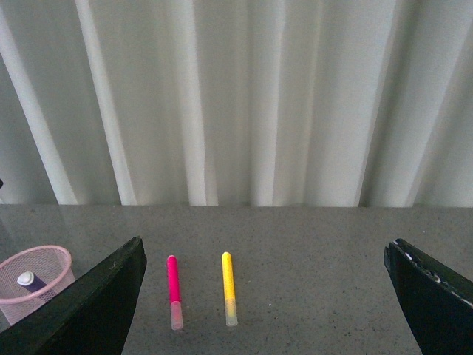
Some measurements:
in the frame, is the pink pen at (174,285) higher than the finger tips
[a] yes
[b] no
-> b
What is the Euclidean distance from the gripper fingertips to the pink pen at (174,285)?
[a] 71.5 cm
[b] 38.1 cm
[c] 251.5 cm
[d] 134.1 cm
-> b
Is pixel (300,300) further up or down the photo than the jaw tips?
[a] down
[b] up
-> a
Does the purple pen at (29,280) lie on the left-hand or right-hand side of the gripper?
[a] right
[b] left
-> b
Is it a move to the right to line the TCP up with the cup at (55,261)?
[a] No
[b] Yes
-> a
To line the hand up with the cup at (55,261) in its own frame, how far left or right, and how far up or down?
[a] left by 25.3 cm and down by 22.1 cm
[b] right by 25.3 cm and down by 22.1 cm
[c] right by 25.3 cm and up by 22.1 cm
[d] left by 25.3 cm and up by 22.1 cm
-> a
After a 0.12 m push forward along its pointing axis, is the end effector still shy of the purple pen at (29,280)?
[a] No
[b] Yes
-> b
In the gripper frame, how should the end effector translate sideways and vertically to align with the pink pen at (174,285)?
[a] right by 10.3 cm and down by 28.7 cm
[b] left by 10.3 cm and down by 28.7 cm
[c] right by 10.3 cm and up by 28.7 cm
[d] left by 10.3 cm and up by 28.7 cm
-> b
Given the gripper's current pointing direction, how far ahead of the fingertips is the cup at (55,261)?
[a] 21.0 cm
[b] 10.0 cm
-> a
